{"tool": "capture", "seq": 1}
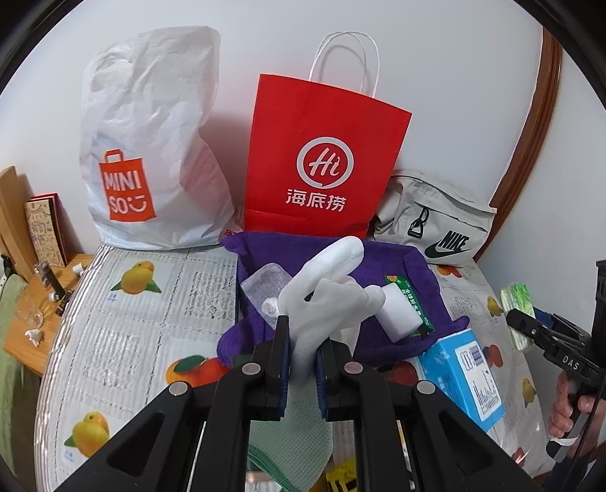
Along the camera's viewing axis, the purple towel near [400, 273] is 41.7 cm out.
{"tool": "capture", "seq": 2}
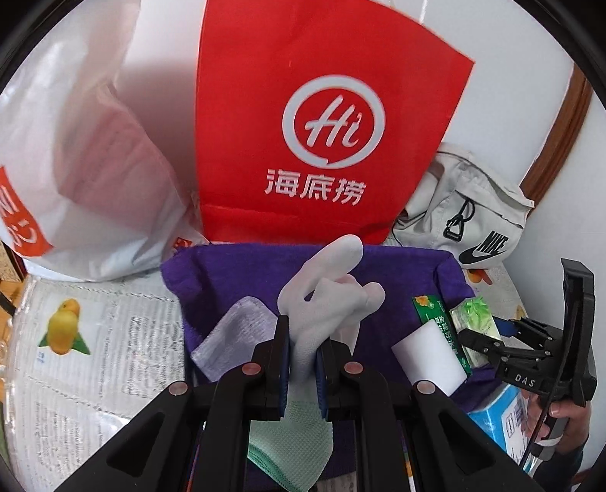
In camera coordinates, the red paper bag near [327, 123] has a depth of 17.0 cm.
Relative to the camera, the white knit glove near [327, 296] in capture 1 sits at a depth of 9.8 cm.
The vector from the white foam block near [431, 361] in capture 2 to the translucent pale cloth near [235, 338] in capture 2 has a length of 18.1 cm.
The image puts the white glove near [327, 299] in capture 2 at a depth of 10.3 cm.
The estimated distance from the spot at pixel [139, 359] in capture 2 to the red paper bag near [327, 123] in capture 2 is 25.5 cm.
